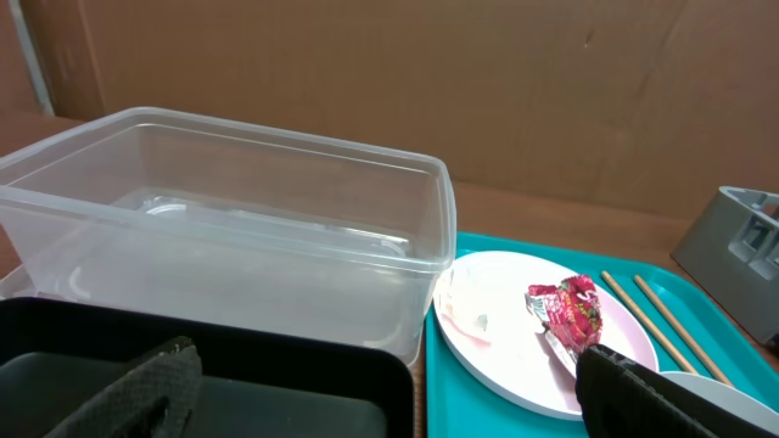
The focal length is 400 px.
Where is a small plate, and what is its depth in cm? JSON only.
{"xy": [513, 363], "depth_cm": 30.9}
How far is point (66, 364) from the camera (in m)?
0.25
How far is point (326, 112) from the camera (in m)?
0.59
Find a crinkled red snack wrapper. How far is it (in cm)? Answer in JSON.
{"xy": [566, 304], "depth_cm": 34.1}
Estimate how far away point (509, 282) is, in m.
0.39
